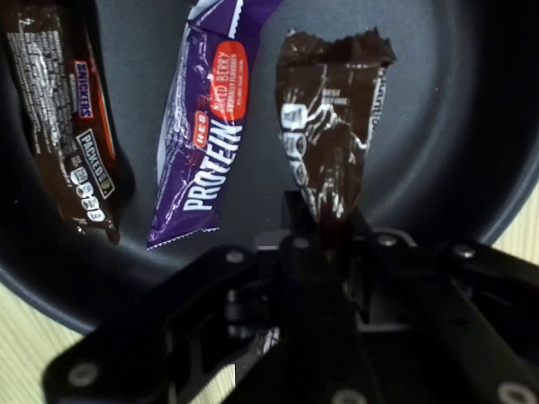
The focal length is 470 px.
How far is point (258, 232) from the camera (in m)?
0.297
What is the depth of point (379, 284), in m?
0.116
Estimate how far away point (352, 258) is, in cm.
13.7
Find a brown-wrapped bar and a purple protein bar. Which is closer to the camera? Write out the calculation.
Brown-wrapped bar: at (331, 106), depth ≈ 13.1 cm
Purple protein bar: at (212, 118), depth ≈ 21.6 cm
Comparison: 13.1 < 21.6
Closer to the camera: brown-wrapped bar
